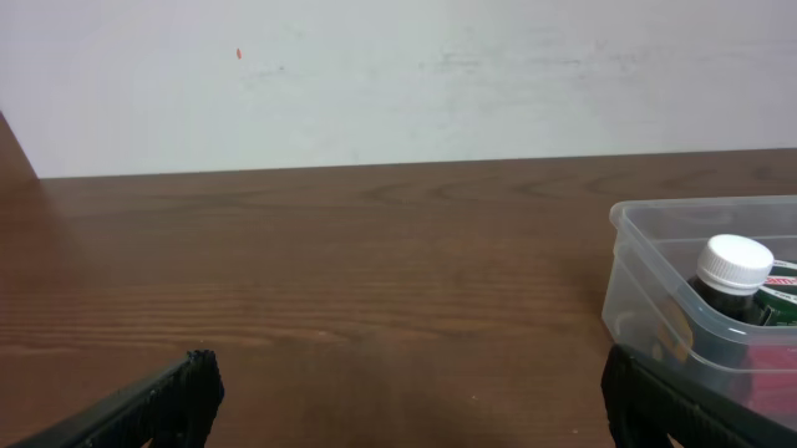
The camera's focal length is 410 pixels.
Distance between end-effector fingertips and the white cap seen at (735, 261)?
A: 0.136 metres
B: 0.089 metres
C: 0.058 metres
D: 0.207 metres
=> D
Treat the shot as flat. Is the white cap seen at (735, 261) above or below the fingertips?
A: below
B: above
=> B
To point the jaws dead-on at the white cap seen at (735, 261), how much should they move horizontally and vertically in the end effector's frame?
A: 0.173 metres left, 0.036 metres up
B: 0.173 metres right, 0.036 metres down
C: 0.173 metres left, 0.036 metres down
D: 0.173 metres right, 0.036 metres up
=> B
